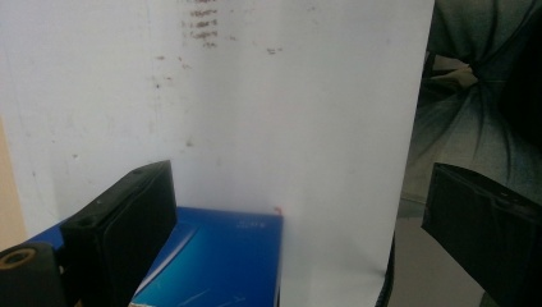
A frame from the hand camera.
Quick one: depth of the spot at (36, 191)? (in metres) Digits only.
0.374
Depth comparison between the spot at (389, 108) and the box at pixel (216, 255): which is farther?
spot at (389, 108)
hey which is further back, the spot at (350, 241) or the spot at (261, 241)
spot at (350, 241)
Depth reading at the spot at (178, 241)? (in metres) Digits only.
0.285
